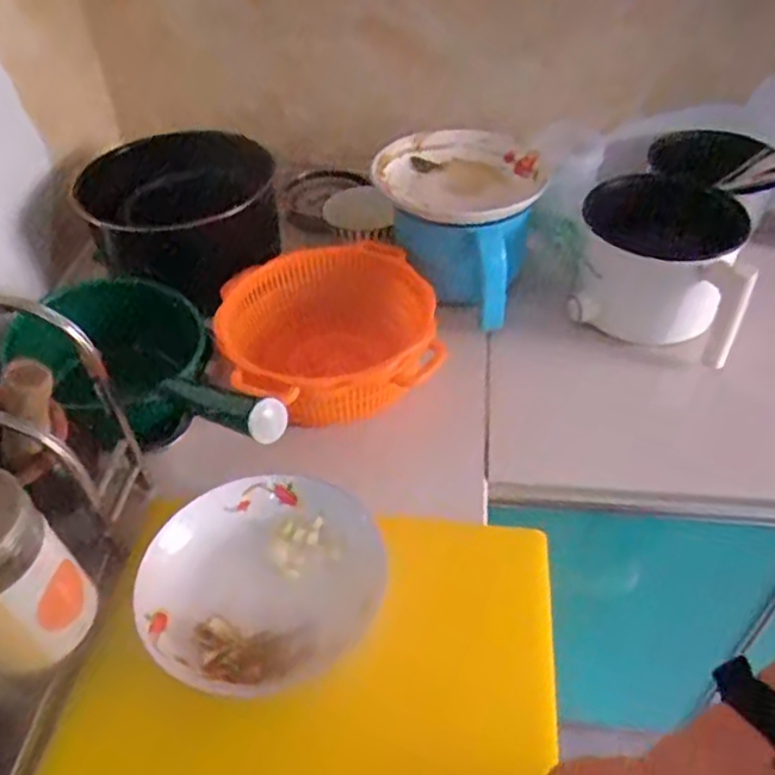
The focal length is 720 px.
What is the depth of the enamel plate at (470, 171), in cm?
83.6
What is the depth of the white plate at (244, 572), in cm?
57.3
